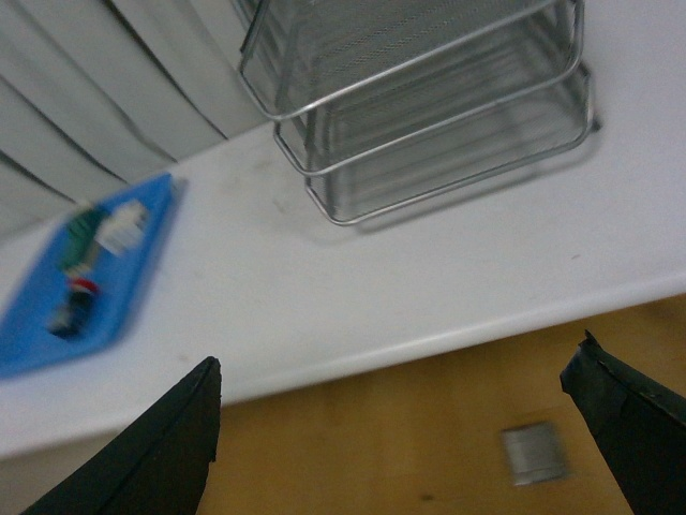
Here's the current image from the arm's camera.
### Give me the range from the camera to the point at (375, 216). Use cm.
Estimated at 47.0 centimetres.

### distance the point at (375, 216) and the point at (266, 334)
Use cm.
My estimate is 17.2 centimetres.

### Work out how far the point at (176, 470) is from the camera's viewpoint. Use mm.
78 millimetres or so.

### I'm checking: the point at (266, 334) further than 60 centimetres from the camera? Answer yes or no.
No.

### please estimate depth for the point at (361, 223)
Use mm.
Depth: 476 millimetres.

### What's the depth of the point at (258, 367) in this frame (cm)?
About 40.5 centimetres from the camera.

